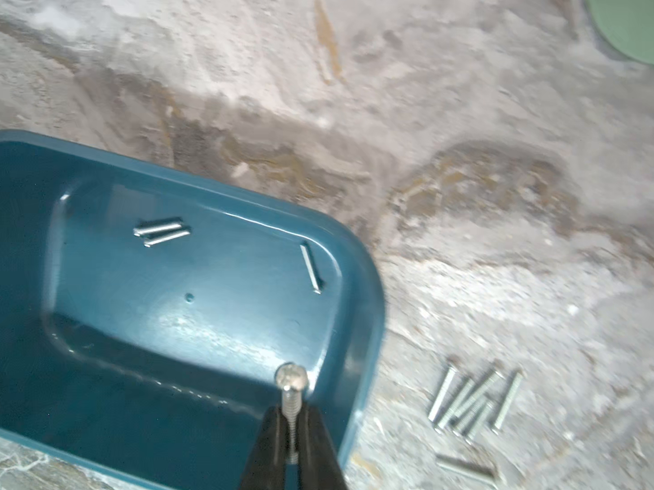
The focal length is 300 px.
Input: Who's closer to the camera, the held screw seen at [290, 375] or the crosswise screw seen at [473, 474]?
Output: The held screw
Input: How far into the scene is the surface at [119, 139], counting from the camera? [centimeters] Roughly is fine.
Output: 20 cm
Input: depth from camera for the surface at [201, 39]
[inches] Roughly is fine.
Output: 8 in
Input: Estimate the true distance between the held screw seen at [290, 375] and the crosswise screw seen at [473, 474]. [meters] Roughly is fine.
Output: 0.21 m
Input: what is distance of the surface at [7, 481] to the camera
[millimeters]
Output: 228 mm
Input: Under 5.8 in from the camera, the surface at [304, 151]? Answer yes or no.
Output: No
